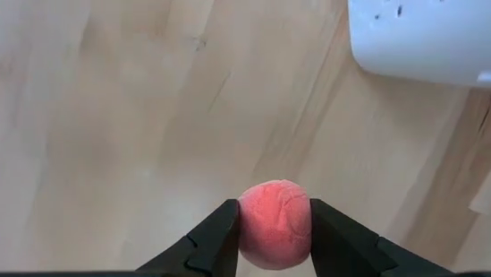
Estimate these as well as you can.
Q: Please report the left/right offset of the tub at (437, 40) from the gripper. (in centimeters) Use a full sentence.
A: To line the gripper up with the tub at (437, 40), it needs to move 3.9 centimetres to the right.
Q: how far is the pink-red ball at (274, 220) off the gripper centerline, left or right? (in centimeters) Use a full sentence.
A: The side offset from the fingertips to the pink-red ball at (274, 220) works out to 0.3 centimetres to the left.
